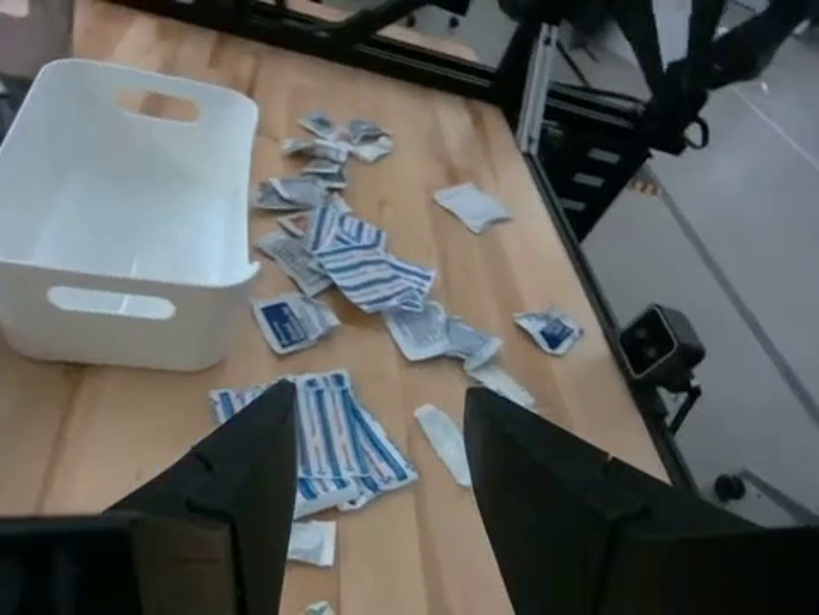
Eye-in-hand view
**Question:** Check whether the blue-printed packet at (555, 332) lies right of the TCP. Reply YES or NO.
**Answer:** YES

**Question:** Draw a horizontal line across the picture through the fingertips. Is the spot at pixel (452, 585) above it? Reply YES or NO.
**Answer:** NO.

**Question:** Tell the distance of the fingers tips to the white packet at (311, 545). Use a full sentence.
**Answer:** Measured at the fingertips, my distance to the white packet at (311, 545) is 188 mm.

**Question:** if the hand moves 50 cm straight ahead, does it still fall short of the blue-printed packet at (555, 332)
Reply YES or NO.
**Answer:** NO

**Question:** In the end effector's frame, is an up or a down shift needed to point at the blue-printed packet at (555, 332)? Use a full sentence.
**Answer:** In the gripper frame, pointing straight at the blue-printed packet at (555, 332) requires the gripper to move down.

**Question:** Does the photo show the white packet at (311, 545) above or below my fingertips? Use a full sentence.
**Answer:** The white packet at (311, 545) appears below the fingertips in the photo.

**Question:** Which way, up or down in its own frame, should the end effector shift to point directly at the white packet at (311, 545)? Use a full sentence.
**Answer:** In the gripper's own frame, pointing straight at the white packet at (311, 545) requires the gripper to move down.

